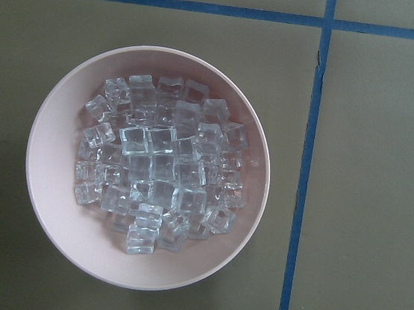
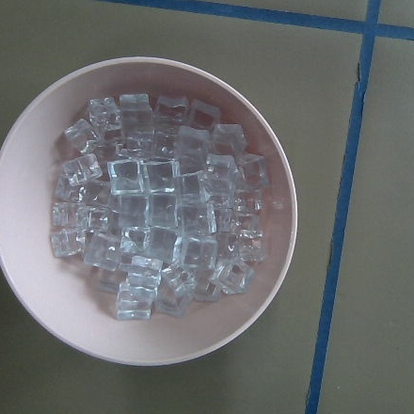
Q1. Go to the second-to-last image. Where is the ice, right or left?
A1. left

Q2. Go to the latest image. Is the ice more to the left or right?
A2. left

